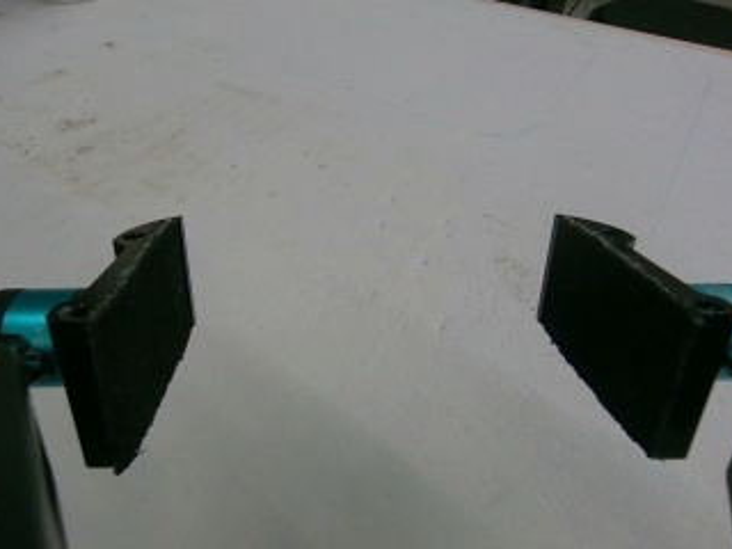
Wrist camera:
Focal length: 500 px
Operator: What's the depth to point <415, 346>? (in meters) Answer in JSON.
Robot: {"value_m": 0.177}
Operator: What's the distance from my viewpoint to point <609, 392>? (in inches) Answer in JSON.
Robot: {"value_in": 3.7}
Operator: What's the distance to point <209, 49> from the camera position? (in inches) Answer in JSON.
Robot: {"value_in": 13.5}
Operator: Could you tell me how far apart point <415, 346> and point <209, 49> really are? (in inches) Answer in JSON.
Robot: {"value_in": 11.1}
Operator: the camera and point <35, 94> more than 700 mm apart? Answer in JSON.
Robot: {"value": false}
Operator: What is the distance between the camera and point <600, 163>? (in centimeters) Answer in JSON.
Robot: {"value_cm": 26.2}
